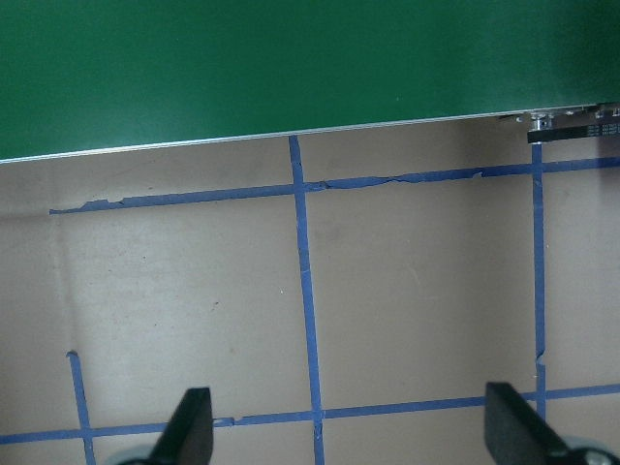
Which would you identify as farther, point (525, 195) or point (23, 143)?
point (525, 195)

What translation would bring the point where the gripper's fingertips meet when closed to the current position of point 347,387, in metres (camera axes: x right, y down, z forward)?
(0.025, 0.104, 0.311)

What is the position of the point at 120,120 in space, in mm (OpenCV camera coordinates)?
(-154, -90, 363)

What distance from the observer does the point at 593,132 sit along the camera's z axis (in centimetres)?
38.8

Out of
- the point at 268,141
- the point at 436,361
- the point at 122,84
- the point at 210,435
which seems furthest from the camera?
the point at 436,361

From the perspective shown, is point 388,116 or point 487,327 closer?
point 388,116

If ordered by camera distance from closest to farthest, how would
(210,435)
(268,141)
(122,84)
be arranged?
(210,435), (122,84), (268,141)

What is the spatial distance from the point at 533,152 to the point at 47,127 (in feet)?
1.44

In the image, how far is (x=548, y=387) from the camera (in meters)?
0.47

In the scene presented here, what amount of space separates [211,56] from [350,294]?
0.26 metres

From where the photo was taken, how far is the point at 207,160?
17.32 inches

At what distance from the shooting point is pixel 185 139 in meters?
0.36

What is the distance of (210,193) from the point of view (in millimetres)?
444

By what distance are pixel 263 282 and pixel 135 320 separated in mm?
137

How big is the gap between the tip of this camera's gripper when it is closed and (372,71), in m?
0.28

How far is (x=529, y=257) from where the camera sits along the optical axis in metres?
0.46

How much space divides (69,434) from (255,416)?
0.20m

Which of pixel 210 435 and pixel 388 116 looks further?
pixel 388 116

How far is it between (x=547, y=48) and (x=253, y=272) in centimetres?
32.6

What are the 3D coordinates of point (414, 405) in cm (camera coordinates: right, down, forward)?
(10.7, 18.2, 47.4)

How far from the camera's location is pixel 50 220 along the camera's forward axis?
44.6cm

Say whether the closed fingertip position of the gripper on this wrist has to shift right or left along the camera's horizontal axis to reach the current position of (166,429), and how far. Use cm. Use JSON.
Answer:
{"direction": "left", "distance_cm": 5.1}

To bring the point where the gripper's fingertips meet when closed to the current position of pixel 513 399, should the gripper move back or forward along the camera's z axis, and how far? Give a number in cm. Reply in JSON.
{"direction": "back", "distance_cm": 3.1}

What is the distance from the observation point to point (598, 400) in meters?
0.48

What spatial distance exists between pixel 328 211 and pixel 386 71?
145 millimetres

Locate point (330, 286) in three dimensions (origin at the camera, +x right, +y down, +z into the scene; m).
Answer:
(0.019, 0.054, 0.457)

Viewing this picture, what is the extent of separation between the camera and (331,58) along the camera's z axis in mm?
360
